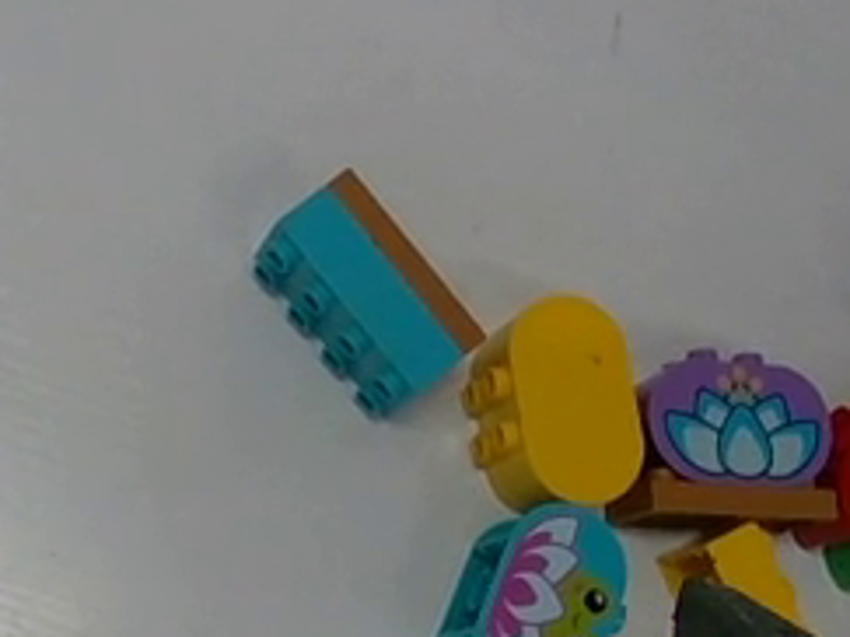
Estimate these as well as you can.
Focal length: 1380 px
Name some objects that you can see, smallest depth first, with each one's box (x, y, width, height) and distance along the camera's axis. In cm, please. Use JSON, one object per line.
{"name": "blue toy block", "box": [252, 189, 213, 227], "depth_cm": 38.4}
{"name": "brown toy block", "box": [329, 168, 157, 186], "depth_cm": 39.0}
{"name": "yellow toy block", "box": [462, 294, 182, 217], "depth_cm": 39.5}
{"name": "brown toy block", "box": [609, 469, 227, 59], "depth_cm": 39.8}

